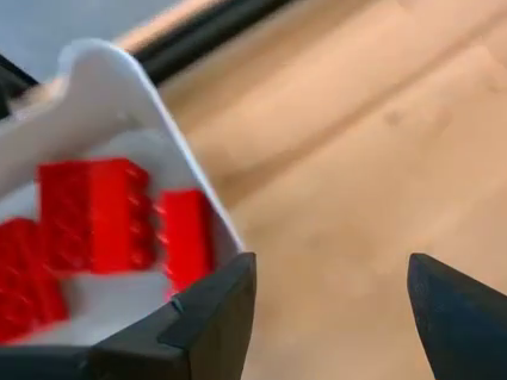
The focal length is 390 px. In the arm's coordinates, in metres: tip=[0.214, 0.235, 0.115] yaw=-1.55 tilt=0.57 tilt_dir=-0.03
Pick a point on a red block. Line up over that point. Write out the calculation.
Red block: pixel (20, 299)
Spot straight below the gripper: (314, 283)
Error right in the picture: about -0.161 m
Error up in the picture: about -0.009 m
Picture right, in the arm's axes = (cos(yaw), sin(yaw)) = (cos(-1.55), sin(-1.55)) = (0.021, -1.000)
Picture up, in the arm's axes = (-sin(yaw), cos(yaw)) = (1.000, 0.021)
Move = error right * picture right + error up * picture up = -0.161 * (0.021, -1.000) + (-0.009) * (1.000, 0.021) = (-0.012, 0.161) m
Goal = tip + move = (0.214, 0.235) + (-0.012, 0.161) = (0.202, 0.396) m
Distance to move = sqrt((-0.012)^2 + 0.161^2) = 0.161 m
Lined up to begin with (within 0.02 m)? 0.161 >= 0.02, so no
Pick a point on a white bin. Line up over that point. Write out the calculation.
White bin: pixel (103, 119)
Spot straight below the gripper: (314, 283)
Error right in the picture: about -0.123 m
Error up in the picture: about 0.093 m
Picture right, in the arm's axes = (cos(yaw), sin(yaw)) = (cos(-1.55), sin(-1.55)) = (0.021, -1.000)
Picture up, in the arm's axes = (-sin(yaw), cos(yaw)) = (1.000, 0.021)
Move = error right * picture right + error up * picture up = -0.123 * (0.021, -1.000) + 0.093 * (1.000, 0.021) = (0.090, 0.125) m
Goal = tip + move = (0.214, 0.235) + (0.090, 0.125) = (0.304, 0.360) m
Distance to move = sqrt(0.090^2 + 0.125^2) = 0.154 m
Lined up to begin with (within 0.02 m)? 0.154 >= 0.02, so no
